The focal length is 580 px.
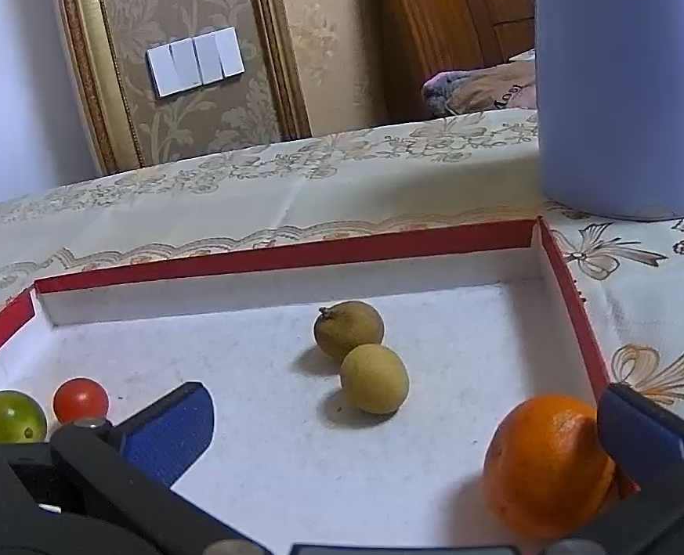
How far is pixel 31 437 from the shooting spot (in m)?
0.24

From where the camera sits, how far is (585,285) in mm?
281

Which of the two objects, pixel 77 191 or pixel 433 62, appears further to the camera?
pixel 433 62

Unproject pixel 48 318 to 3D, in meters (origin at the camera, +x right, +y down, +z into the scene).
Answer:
(-0.197, 0.029, 0.356)

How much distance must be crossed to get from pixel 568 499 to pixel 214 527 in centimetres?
11.3

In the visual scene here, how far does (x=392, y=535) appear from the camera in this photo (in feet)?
0.59

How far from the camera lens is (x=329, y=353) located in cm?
26.2

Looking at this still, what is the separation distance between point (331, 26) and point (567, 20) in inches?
37.04

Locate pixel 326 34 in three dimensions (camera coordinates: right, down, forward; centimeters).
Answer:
(-4.2, -51.4, 116.5)

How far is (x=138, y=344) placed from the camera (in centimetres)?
32.3

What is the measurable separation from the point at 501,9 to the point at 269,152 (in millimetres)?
930

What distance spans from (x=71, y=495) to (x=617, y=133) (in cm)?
34.2

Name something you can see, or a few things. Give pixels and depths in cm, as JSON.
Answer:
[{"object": "small tomato", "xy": [81, 400], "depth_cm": 25.4}, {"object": "box", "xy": [295, 252], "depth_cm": 31.3}]

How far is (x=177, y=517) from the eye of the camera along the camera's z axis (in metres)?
0.07

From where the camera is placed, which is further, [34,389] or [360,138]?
[360,138]

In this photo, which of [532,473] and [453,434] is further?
[453,434]

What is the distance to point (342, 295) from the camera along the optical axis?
314 mm

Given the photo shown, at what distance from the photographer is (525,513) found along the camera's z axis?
0.485 feet
